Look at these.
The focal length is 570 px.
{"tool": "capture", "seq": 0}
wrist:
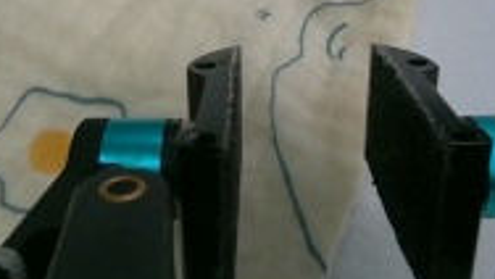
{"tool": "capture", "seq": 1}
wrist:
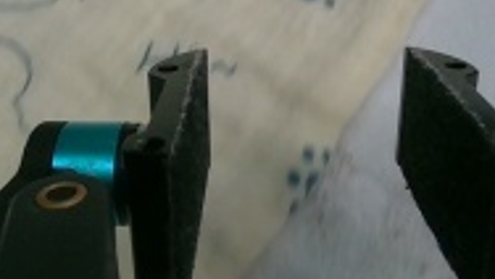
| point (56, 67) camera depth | 5.8 inches. |
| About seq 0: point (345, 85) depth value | 5.1 inches. |
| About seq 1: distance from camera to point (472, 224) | 3.1 inches. |
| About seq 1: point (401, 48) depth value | 5.8 inches. |
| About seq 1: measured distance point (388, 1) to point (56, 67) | 3.6 inches. |
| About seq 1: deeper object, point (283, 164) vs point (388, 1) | Point (388, 1). |
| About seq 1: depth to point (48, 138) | 3.2 inches. |
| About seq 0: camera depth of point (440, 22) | 5.5 inches. |
